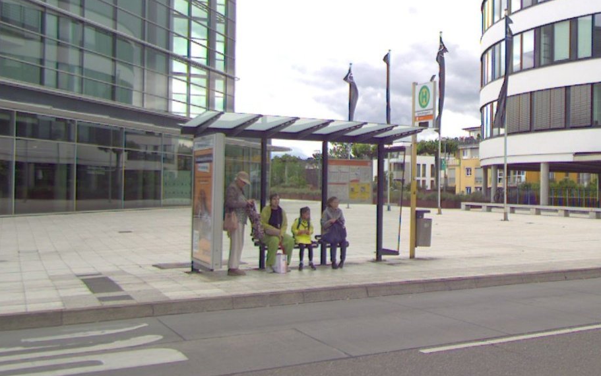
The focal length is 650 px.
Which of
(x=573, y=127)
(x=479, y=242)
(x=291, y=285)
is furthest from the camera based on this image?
(x=573, y=127)

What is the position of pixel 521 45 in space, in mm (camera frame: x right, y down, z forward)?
(13453, -8366, 37984)

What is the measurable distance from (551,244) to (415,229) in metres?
4.03

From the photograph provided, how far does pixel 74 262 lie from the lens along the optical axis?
12881 mm

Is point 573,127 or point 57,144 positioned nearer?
point 573,127

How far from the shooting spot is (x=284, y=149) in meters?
76.9

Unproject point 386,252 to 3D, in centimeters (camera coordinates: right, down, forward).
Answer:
(184, 130, 1363)

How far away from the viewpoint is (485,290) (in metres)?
9.32

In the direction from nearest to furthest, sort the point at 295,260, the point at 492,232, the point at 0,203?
the point at 295,260
the point at 492,232
the point at 0,203

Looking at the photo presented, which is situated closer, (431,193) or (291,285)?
(291,285)

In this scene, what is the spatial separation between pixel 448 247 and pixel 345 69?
28751 mm

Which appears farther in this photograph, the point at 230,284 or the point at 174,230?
the point at 174,230

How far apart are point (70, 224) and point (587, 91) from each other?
86.9ft

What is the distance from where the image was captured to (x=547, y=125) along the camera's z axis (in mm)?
35783

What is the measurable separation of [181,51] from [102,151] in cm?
2470

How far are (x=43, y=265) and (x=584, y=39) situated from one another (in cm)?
3098

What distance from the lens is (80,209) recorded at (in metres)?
29.6

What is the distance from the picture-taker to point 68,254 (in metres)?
14.6

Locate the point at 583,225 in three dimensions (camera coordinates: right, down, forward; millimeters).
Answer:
(9797, 1256, 21401)

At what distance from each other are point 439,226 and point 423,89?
9.54 m

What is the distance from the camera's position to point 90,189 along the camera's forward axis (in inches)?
2054

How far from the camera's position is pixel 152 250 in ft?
50.6

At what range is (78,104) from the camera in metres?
31.6
